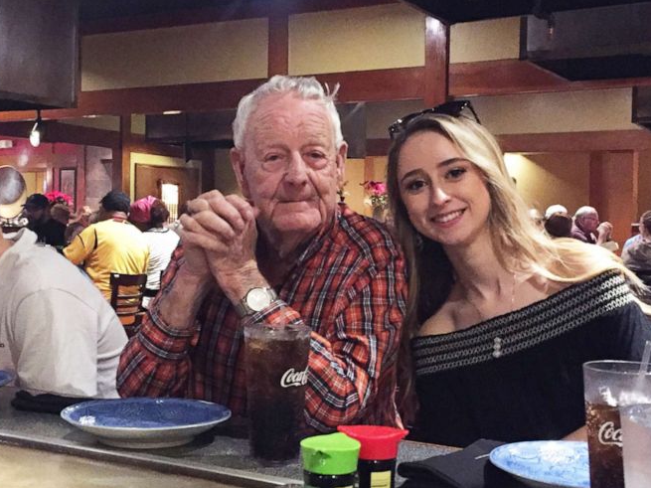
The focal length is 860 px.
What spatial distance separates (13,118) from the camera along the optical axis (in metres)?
8.56

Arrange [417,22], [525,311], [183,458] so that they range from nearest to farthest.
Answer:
[183,458] < [525,311] < [417,22]

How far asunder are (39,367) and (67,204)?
7641 millimetres

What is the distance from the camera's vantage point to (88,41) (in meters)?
7.09

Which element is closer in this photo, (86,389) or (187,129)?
(86,389)

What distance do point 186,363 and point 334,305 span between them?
1.12 ft

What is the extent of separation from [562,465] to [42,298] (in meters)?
1.41

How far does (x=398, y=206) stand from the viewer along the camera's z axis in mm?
2049

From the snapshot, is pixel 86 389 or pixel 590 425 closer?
pixel 590 425

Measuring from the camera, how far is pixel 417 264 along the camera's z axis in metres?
2.04

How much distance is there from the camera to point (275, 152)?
191 centimetres

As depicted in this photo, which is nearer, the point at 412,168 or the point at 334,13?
the point at 412,168

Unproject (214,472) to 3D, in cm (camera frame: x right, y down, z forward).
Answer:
(-16, 33, 125)

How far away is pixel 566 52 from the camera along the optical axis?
10.8ft

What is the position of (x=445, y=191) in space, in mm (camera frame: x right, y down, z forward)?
(273, -119, 1932)

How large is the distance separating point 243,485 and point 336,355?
502mm

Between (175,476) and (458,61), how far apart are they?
15.1ft

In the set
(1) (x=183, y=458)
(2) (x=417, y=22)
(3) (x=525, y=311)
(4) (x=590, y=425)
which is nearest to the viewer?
(4) (x=590, y=425)

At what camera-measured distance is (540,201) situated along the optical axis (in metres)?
12.5

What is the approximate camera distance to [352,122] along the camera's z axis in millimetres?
7930

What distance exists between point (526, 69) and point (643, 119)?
1432 millimetres

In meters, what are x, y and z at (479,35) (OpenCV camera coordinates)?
(0.98, -1.32, 5.41)

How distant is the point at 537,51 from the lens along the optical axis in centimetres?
334
